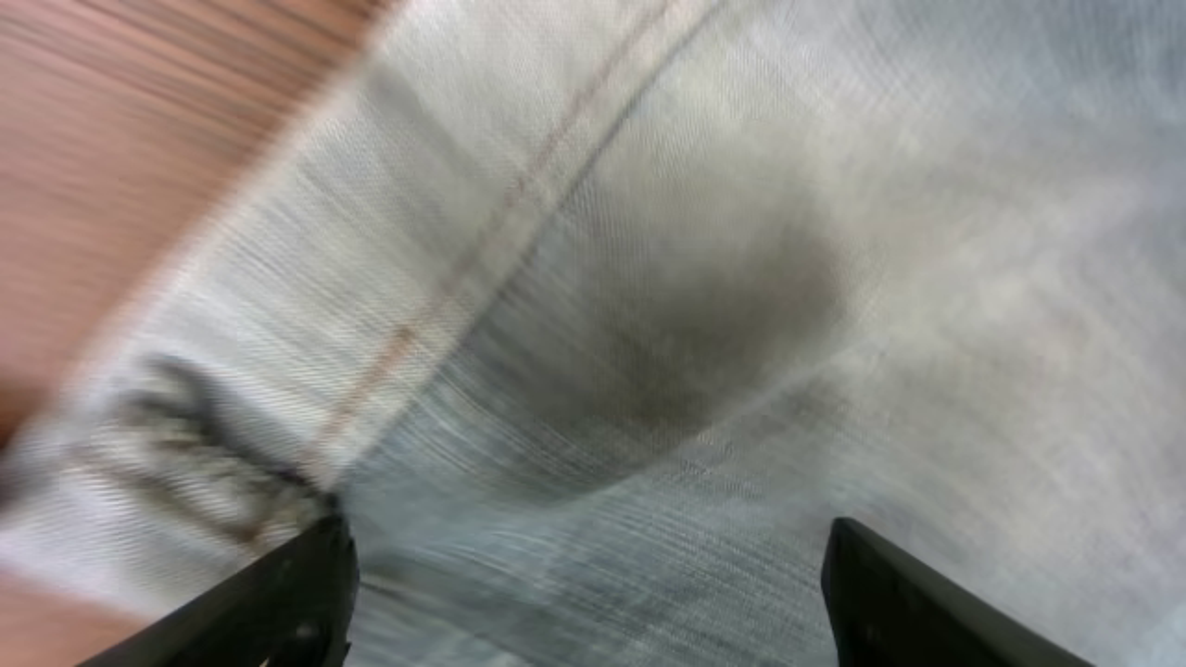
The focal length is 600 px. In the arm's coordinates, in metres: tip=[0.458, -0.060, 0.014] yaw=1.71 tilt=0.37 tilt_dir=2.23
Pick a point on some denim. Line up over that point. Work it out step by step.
Denim: at (681, 276)
Spot straight below the gripper: (551, 477)
Offset right in the picture ≈ 0.025 m
Offset up in the picture ≈ 0.039 m
Picture right, in the arm's axes = (cos(yaw), sin(yaw)) = (cos(1.71), sin(1.71)) = (-0.139, 0.990)
Picture up, in the arm's axes = (-sin(yaw), cos(yaw)) = (-0.990, -0.139)
Move = offset right * picture right + offset up * picture up = 0.025 * (-0.139, 0.990) + 0.039 * (-0.990, -0.139) = (-0.042, 0.019) m
Target = tip + move = (0.458, -0.060) + (-0.042, 0.019) = (0.416, -0.041) m
Distance to move = sqrt((-0.042)^2 + 0.019^2) = 0.046 m
Already lined up (within 0.02 m)? 0.046 >= 0.02, so no
